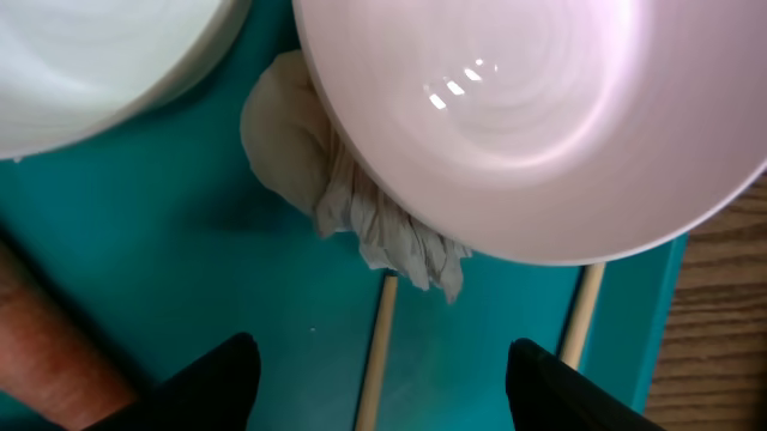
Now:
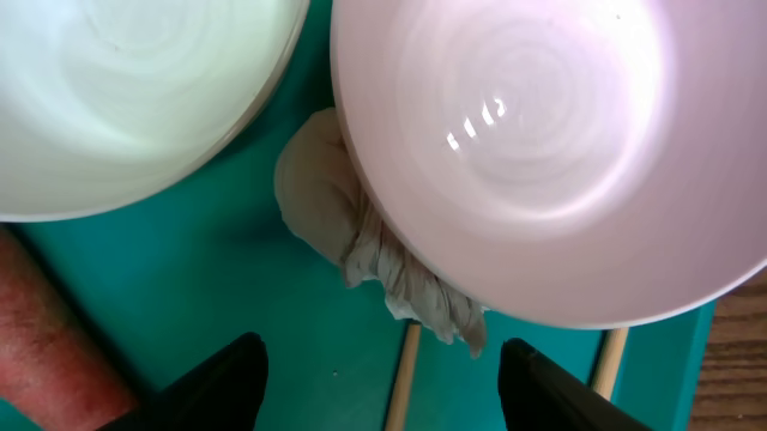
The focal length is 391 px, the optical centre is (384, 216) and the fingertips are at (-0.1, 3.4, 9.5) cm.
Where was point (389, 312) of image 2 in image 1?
[364, 263]
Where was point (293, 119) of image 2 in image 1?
[256, 65]
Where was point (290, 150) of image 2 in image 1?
[255, 95]
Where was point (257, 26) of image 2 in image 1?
out of view
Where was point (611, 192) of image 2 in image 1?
[593, 135]
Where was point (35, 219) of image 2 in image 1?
out of view
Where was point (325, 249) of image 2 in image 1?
[296, 198]
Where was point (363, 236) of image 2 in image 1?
[334, 182]
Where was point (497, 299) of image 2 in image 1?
[485, 245]
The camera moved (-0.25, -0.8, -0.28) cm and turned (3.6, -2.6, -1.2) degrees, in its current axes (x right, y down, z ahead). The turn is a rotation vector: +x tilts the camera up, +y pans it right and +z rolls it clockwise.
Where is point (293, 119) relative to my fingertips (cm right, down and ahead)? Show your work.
Match in image 1: (256, 65)
Lens distortion: small
Without the rotation = (256, 65) rotated by (-3.6, 2.6, 1.2) degrees = (281, 92)
Disparity in y = 92 - 119 = -27 px
Pixels from centre = 92 - 216 = -124 px
Depth = (focal length * move down - pixels from centre * move ahead) / disparity = (391 * (-0.8) - (-124) * (-0.28)) / (-27) = (-312.8 - 34.72) / (-27) = -347.52 / (-27) = 12.9 cm
Right of the camera = (x - centre x) * depth / focal length = (293 - 384) * 12.9 / 391 = -3.0 cm
Down from the camera = (y - centre y) * depth / focal length = (119 - 216) * 12.9 / 391 = -3.2 cm
Offset = (right, down, depth) - fingertips = (-3.0, -3.2, 12.9) - (-0.1, 3.4, 9.5) = (-2.9, -6.6, 3.4) cm
Between the fingers? no
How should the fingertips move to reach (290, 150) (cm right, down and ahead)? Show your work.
Match in image 1: (255, 95)
Lens distortion: small
Without the rotation = (255, 95) rotated by (-3.6, 2.6, 1.2) degrees = (279, 120)
Disparity in y = 120 - 150 = -30 px
Pixels from centre = 120 - 216 = -96 px
Depth = (focal length * move down - pixels from centre * move ahead) / disparity = (391 * (-0.8) - (-96) * (-0.28)) / (-30) = (-312.8 - 26.88) / (-30) = -339.68 / (-30) = 11.3 cm
Right of the camera = (x - centre x) * depth / focal length = (290 - 384) * 11.3 / 391 = -2.7 cm
Down from the camera = (y - centre y) * depth / focal length = (150 - 216) * 11.3 / 391 = -1.9 cm
Offset = (right, down, depth) - fingertips = (-2.7, -1.9, 11.3) - (-0.1, 3.4, 9.5) = (-2.6, -5.3, 1.8) cm
Between the fingers? no
